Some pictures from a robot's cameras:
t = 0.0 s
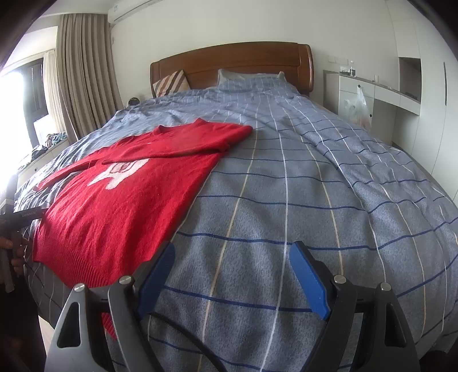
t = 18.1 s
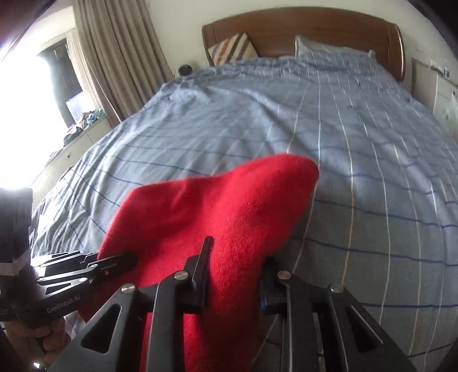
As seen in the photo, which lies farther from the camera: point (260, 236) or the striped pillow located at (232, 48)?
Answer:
The striped pillow located at (232, 48)
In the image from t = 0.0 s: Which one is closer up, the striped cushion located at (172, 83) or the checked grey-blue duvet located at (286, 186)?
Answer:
The checked grey-blue duvet
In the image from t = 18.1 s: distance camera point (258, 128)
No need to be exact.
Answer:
Approx. 0.3 meters
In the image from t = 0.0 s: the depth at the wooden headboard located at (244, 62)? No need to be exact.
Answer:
Approx. 1.4 meters
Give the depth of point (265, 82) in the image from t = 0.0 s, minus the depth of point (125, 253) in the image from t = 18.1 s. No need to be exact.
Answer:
1.1 meters
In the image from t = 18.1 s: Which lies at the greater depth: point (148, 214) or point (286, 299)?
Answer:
Point (148, 214)
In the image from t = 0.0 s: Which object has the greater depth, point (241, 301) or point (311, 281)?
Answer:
Point (241, 301)
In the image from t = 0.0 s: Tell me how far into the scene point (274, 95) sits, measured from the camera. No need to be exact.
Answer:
Approx. 1.0 meters
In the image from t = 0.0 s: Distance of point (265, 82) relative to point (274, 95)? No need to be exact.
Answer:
Approx. 0.4 meters
